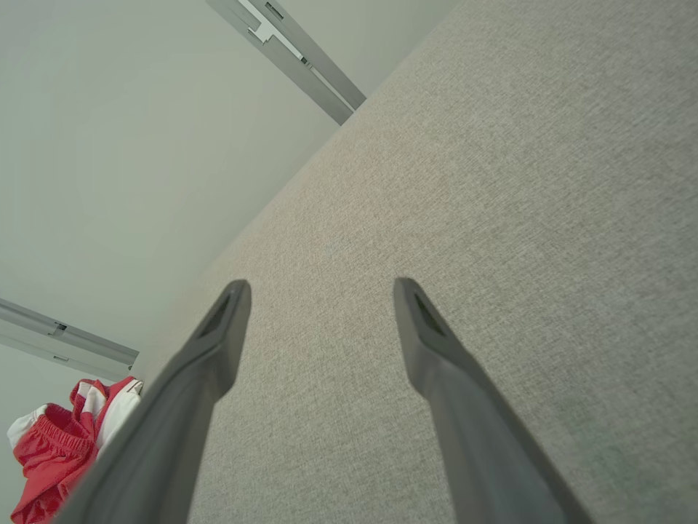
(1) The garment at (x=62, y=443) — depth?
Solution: Looks like 0.397 m.
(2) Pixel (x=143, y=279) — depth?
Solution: Looks like 0.936 m.
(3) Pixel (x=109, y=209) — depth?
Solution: Looks like 0.791 m.
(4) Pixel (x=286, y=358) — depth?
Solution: Looks like 0.269 m.
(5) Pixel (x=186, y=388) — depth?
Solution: Looks like 0.069 m.
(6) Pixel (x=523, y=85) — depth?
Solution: Looks like 0.235 m.
